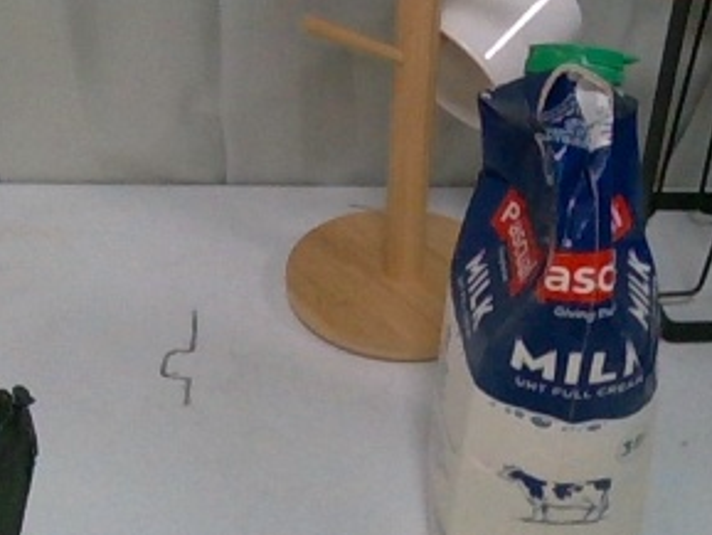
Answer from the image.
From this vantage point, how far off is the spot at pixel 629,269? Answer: Its depth is about 0.297 meters.
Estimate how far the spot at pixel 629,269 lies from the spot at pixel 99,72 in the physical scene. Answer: Close to 0.364 meters.
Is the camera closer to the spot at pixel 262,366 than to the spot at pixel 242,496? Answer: no
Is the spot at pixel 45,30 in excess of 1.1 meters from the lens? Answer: no
